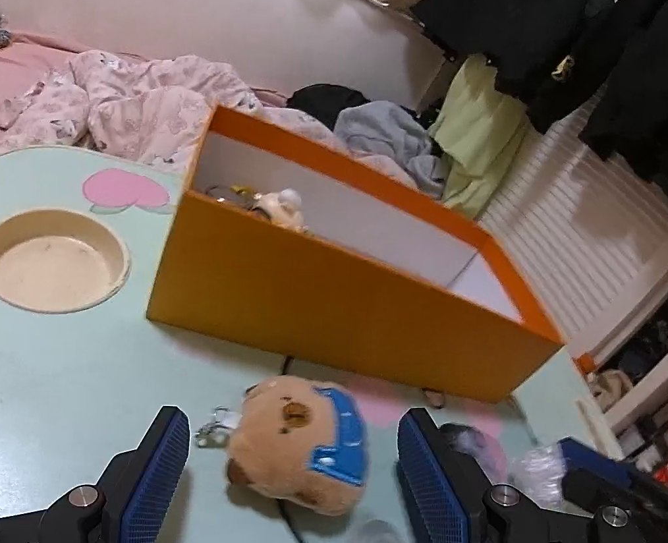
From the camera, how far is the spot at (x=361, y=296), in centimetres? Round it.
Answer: Close to 17cm.
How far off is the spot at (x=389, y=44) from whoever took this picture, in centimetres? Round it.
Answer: Roughly 135cm from the viewpoint.
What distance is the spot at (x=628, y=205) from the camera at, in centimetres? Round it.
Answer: Roughly 74cm.
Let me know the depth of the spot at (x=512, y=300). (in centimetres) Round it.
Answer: Around 28cm.
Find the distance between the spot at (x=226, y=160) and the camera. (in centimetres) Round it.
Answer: About 24cm from the camera.
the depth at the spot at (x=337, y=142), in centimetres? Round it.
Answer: The camera is 128cm from the spot at (x=337, y=142).
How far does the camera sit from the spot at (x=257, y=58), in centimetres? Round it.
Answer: Depth: 129cm.
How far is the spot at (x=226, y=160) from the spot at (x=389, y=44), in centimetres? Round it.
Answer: Approximately 139cm.
